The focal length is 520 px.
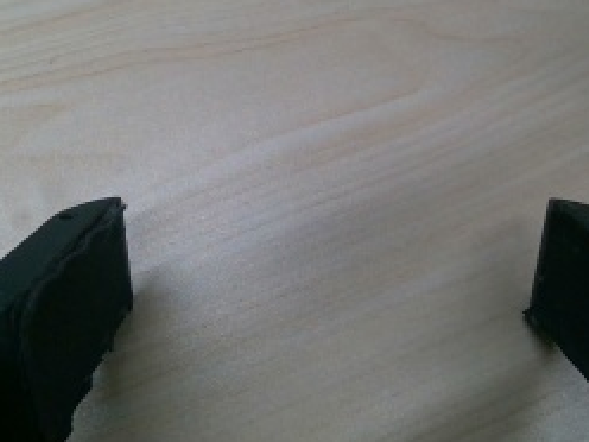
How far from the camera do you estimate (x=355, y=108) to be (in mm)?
128

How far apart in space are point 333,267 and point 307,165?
0.03 m

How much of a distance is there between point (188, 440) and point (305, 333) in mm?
29

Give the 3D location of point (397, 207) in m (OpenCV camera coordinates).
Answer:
(0.023, -0.003, 0.116)

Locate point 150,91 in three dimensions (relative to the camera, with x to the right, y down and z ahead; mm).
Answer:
(-37, -33, 129)

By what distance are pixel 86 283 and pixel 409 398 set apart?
0.202 feet

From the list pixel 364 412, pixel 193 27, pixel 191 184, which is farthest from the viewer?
pixel 193 27

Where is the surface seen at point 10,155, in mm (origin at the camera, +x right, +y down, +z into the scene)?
(-67, -15, 120)

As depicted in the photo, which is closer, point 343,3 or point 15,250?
point 15,250

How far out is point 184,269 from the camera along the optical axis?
0.354ft

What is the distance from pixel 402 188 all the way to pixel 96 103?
0.08m

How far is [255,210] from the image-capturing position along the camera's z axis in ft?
0.38

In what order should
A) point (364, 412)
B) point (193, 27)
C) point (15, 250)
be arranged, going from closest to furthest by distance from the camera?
point (15, 250)
point (364, 412)
point (193, 27)

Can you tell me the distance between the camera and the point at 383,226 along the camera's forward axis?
4.47 inches

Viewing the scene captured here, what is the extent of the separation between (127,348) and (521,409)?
0.248ft

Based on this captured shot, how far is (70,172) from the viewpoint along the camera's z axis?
11.8cm

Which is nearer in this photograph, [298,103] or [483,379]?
[483,379]

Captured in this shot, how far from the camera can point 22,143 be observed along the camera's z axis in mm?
121

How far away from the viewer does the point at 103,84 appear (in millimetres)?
130

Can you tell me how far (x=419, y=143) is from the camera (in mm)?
124

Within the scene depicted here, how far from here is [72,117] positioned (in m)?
0.12

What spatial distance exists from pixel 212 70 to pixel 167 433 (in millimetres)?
87

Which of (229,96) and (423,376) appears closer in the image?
(423,376)
